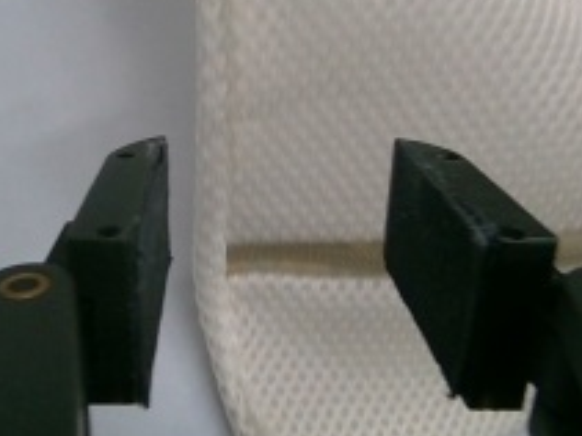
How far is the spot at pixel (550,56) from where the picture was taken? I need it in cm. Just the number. 21.6
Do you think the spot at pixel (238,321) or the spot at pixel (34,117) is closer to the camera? spot at pixel (34,117)
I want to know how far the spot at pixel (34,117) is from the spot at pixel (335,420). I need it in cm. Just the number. 13.8
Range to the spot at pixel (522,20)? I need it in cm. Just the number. 21.1
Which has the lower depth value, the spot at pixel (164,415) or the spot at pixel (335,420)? spot at pixel (164,415)
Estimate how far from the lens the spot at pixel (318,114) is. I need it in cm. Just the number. 19.9
